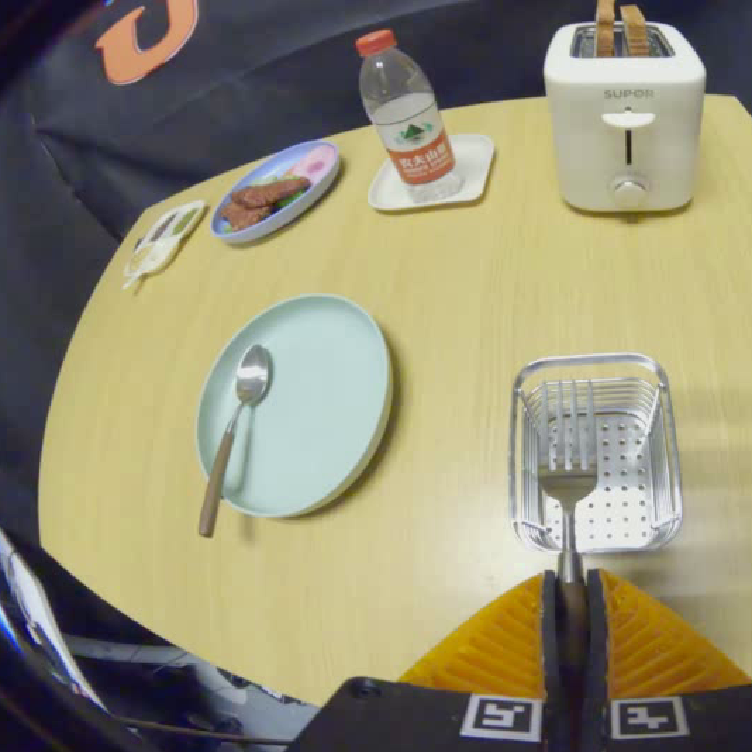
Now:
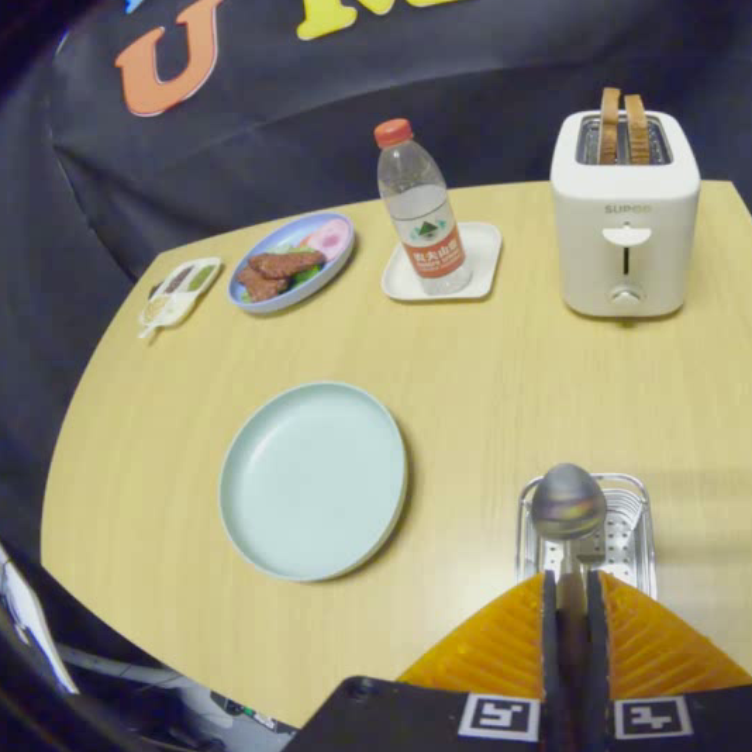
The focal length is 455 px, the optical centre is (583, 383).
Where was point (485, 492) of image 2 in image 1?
[478, 402]
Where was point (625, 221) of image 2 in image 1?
[627, 106]
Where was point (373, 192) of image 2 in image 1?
[359, 114]
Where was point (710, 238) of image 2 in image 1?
[717, 142]
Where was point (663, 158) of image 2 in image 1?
[664, 53]
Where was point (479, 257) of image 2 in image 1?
[471, 164]
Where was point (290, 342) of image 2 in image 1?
[273, 267]
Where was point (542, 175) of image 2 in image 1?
[536, 85]
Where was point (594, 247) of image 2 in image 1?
[594, 137]
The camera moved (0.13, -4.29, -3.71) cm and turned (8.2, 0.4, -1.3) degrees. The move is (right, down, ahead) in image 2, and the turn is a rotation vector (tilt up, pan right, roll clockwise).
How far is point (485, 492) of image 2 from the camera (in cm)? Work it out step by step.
In image 1: (478, 402)
Lens distortion: too large to triangulate
Depth: about 34.9 cm
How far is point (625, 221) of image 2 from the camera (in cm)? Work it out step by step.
In image 1: (627, 106)
Lens distortion: too large to triangulate
Depth: about 34.1 cm
